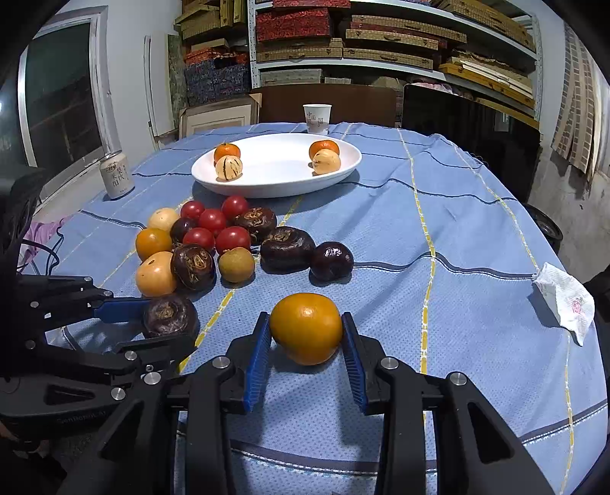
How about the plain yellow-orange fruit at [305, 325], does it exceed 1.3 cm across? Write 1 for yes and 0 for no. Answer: 1
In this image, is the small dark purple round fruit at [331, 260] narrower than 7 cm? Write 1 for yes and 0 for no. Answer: 1
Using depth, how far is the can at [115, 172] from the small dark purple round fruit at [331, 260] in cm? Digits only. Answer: 44.7
